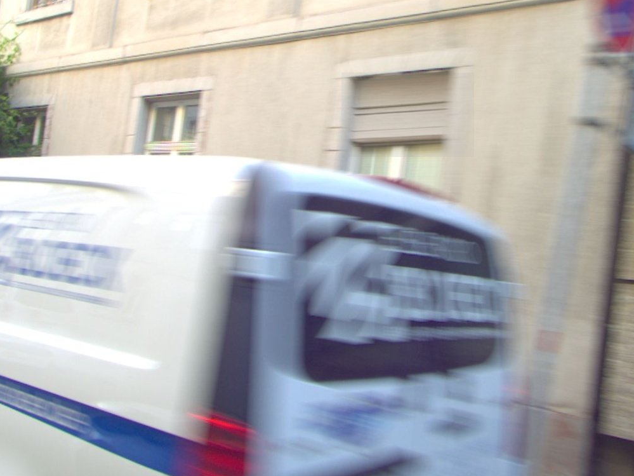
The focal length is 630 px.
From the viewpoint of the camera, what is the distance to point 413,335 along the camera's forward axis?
76.8 inches

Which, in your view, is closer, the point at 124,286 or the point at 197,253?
the point at 197,253

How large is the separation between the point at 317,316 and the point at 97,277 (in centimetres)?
68

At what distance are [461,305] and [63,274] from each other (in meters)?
1.35

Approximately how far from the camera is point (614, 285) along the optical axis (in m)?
4.98

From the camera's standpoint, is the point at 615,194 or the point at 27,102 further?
the point at 27,102

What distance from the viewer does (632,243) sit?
472cm

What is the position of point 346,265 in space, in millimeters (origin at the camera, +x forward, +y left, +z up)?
(1739, -82, -78)

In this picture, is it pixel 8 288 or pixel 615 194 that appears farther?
pixel 615 194

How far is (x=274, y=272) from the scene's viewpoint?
139 centimetres

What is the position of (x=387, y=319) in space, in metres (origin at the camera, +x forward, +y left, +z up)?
(1.84, -0.21, -0.23)

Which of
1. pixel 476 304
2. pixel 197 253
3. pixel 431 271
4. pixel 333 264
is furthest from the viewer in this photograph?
pixel 476 304

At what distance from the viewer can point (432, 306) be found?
6.79 ft

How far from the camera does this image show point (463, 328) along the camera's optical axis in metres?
2.25

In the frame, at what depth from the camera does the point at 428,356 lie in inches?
78.8

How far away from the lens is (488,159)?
5494 mm

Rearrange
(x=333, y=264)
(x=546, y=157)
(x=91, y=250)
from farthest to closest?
1. (x=546, y=157)
2. (x=91, y=250)
3. (x=333, y=264)

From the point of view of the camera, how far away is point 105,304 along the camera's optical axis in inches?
69.9

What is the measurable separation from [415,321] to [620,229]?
3.73m

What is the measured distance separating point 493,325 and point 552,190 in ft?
9.93

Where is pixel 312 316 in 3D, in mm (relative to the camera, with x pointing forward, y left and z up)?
(1644, 13, -203)

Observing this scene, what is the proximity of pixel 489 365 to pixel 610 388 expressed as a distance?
287 cm

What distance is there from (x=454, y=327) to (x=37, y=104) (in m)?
9.11
